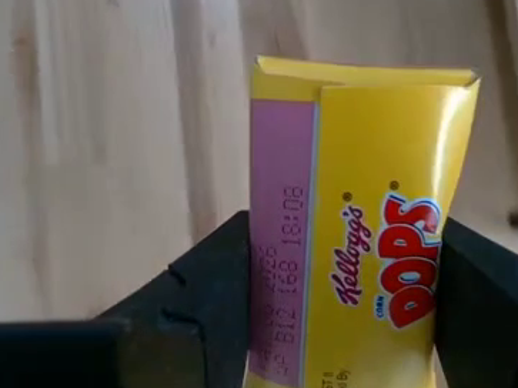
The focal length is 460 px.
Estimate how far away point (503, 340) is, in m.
0.068
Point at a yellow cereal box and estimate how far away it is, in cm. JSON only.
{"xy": [360, 129], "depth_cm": 8.1}
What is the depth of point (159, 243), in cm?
28.7
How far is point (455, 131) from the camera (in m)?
0.082
